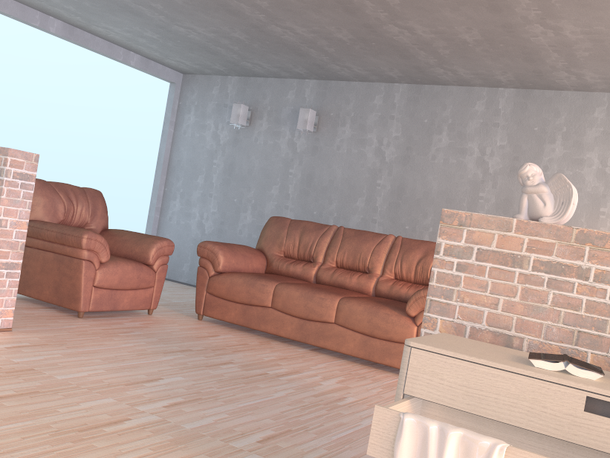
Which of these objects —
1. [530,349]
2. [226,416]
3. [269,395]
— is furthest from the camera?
[269,395]

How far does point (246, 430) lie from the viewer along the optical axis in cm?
281

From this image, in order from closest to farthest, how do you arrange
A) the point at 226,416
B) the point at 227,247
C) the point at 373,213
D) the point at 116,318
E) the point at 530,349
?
the point at 530,349 → the point at 226,416 → the point at 116,318 → the point at 227,247 → the point at 373,213

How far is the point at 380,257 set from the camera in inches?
213

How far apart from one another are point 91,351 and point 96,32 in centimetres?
407

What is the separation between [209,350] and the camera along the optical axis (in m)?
4.31

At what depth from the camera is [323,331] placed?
189 inches

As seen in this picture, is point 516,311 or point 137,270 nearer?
point 516,311

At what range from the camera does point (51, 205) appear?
200 inches

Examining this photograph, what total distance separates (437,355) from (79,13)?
5.35 metres

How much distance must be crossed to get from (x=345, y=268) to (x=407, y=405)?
359 centimetres

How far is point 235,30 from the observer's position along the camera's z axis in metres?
5.73

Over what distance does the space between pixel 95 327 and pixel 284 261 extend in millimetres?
1851

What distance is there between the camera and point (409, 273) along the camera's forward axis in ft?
17.3

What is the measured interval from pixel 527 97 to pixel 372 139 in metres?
1.55

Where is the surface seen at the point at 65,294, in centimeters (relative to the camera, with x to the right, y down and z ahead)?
(-170, 46, 469)

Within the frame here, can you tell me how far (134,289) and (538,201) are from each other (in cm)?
352

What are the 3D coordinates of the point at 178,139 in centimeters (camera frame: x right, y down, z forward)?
(-151, -107, 798)

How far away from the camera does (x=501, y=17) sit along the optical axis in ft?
14.2

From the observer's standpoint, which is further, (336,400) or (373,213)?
(373,213)

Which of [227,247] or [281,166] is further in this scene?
[281,166]

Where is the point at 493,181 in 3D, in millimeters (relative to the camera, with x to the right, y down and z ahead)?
(1732, -433, 6018)

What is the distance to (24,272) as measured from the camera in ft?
16.1
